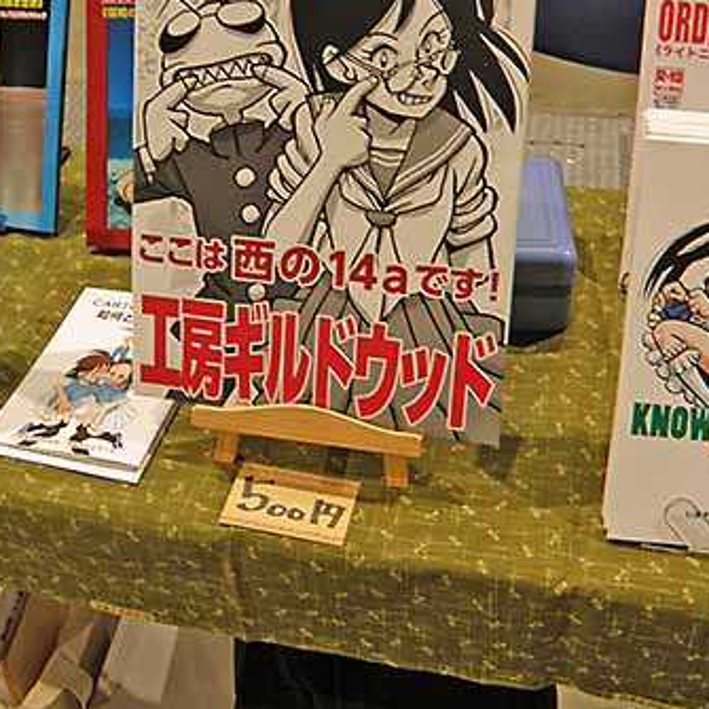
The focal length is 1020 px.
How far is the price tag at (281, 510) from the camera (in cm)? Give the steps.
Edge pixels: (227, 493), (352, 516)
Actual span ≈ 8.9 cm
Span in the image = √((352 - 227)² + (516 - 493)²) = 127 px
Distance from the camera = focal length · actual span / span in the image = 1020 · 8.9 / 127 = 71.5 cm
